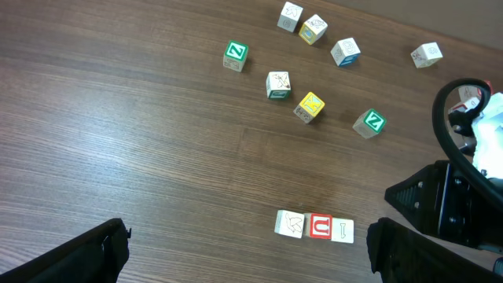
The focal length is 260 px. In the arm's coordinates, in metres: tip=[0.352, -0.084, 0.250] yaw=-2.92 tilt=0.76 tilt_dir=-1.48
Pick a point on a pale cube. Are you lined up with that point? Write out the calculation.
Pale cube: pixel (288, 26)
Spot straight below the gripper: (225, 223)
Offset right in the image ≈ 0.094 m
Offset up in the image ≈ 0.320 m
Image right, in the arm's axes = (cos(yaw), sin(yaw)) = (cos(-2.92), sin(-2.92)) = (-0.976, -0.220)
Image up, in the arm's axes = (-sin(yaw), cos(yaw)) = (0.220, -0.976)
Move = offset right · image right + offset up · image up = 0.094 · (-0.976, -0.220) + 0.320 · (0.220, -0.976) = (-0.021, -0.333) m
Goal = tip + move = (0.352, -0.084) + (-0.021, -0.333) = (0.331, -0.417) m
Length of the move = √((-0.021)² + (-0.333)²) = 0.334 m
Lined up (within 0.02 m)? 0.334 ≥ 0.02, so no
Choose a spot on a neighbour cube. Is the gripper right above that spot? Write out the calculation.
Neighbour cube: pixel (236, 51)
Spot straight below the gripper: (225, 223)
Offset right in the image ≈ 0.007 m
Offset up in the image ≈ 0.248 m
Image right, in the arm's axes = (cos(yaw), sin(yaw)) = (cos(-2.92), sin(-2.92)) = (-0.976, -0.220)
Image up, in the arm's axes = (-sin(yaw), cos(yaw)) = (0.220, -0.976)
Move = offset right · image right + offset up · image up = 0.007 · (-0.976, -0.220) + 0.248 · (0.220, -0.976) = (0.048, -0.244) m
Goal = tip + move = (0.352, -0.084) + (0.048, -0.244) = (0.400, -0.328) m
Length of the move = √(0.048² + (-0.244)²) = 0.249 m
Lined up (within 0.02 m)? 0.249 ≥ 0.02, so no
